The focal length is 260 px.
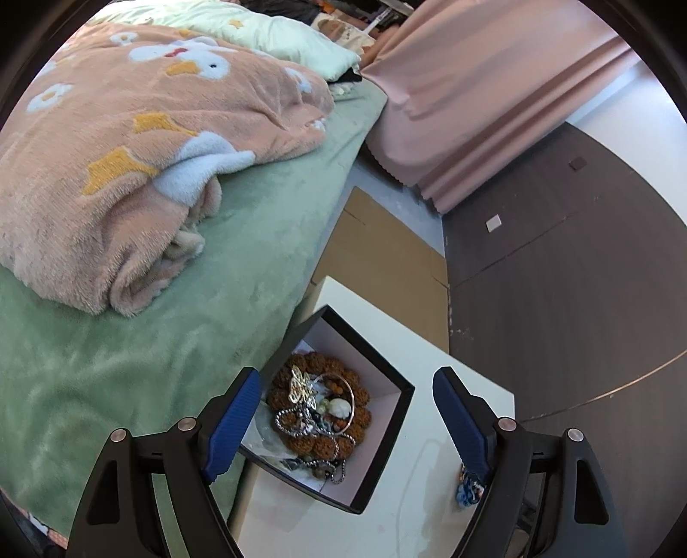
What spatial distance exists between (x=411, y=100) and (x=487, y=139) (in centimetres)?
47.2

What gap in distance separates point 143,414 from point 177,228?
5.59 inches

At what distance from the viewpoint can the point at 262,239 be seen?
0.847 feet

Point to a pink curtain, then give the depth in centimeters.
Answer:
(472,107), 99.6 centimeters

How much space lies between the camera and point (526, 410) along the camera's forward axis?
25.56 inches

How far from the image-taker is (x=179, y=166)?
0.17m

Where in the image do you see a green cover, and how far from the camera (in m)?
(129, 344), 0.144 m

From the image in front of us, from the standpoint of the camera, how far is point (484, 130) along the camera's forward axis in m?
1.08

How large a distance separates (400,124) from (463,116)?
13.77 inches

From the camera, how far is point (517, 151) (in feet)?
3.63

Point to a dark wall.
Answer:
(579, 279)

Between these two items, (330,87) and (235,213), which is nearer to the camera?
(235,213)

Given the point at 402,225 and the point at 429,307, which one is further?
the point at 402,225

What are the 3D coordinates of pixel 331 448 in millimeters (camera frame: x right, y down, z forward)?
(-11, 109, 171)

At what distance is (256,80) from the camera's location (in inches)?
10.44

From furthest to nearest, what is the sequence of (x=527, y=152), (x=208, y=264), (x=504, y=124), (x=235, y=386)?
(x=527, y=152) → (x=504, y=124) → (x=208, y=264) → (x=235, y=386)

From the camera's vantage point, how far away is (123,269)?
13.4 centimetres

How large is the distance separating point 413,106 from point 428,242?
2.574ft

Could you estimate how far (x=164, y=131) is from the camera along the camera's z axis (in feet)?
0.47

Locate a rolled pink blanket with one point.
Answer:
(129, 172)

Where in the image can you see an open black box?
[382,434]

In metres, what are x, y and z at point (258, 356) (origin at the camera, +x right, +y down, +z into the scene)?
(-0.073, 0.049, 0.209)
